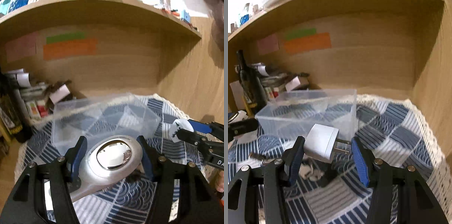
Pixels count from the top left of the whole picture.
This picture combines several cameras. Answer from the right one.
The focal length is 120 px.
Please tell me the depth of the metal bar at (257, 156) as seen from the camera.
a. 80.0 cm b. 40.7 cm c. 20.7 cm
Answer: c
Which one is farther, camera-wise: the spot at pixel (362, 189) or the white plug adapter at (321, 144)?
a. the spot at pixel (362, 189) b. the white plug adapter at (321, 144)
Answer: a
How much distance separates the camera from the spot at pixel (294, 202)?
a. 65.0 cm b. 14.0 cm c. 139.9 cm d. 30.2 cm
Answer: b
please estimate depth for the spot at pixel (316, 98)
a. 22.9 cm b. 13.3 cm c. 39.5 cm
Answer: c
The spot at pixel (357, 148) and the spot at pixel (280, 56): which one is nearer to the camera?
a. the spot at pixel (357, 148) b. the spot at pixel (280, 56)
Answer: a
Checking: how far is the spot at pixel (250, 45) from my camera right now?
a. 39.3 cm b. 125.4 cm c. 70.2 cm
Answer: a
